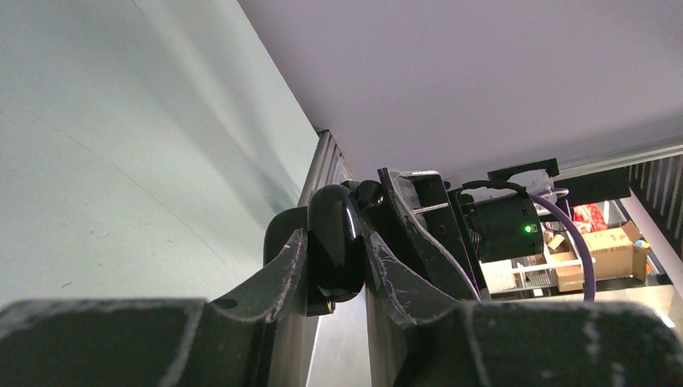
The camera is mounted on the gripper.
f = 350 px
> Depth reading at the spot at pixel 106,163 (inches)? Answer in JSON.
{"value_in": 13.7}
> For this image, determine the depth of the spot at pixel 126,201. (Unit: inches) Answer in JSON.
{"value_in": 14.1}
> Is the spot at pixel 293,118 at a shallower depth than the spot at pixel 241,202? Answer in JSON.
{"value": false}
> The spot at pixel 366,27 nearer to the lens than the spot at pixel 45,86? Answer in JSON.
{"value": false}
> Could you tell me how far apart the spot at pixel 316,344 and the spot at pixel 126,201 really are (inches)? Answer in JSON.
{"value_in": 15.9}
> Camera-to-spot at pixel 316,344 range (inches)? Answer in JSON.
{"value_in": 24.1}
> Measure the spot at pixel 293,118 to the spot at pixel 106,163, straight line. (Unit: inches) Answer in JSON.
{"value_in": 17.2}
